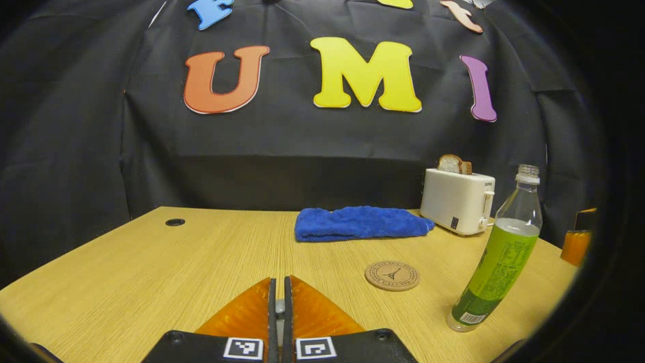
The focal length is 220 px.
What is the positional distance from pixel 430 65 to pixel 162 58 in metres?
0.950

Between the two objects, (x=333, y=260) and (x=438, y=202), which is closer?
(x=333, y=260)

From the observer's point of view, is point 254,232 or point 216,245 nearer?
point 216,245

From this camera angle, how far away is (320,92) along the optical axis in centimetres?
58.3

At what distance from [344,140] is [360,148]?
49 millimetres

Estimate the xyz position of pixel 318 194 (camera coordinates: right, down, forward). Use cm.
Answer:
(-1.1, 4.1, 60.5)

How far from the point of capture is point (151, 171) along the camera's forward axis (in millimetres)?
568

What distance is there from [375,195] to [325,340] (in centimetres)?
56.6

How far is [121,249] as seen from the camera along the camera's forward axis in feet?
0.849

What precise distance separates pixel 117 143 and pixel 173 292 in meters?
0.688

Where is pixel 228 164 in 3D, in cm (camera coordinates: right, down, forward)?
(-26.7, -5.8, 58.1)

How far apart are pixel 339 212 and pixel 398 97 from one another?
1.375 feet

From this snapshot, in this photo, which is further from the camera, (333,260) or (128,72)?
(128,72)

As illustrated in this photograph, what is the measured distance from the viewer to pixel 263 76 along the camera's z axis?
577 millimetres

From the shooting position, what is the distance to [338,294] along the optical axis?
24.9cm

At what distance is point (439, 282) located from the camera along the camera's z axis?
0.264 metres

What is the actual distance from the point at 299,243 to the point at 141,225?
397mm

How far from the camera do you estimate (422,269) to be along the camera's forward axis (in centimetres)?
30.7

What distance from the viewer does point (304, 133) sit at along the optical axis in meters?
0.586

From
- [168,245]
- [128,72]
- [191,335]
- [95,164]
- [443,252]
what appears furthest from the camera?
[128,72]

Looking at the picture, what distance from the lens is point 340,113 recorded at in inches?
23.11

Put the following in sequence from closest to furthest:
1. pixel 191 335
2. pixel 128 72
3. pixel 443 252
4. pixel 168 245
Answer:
pixel 191 335 → pixel 168 245 → pixel 443 252 → pixel 128 72

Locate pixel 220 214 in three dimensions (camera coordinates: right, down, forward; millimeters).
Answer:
(-277, 104, 541)
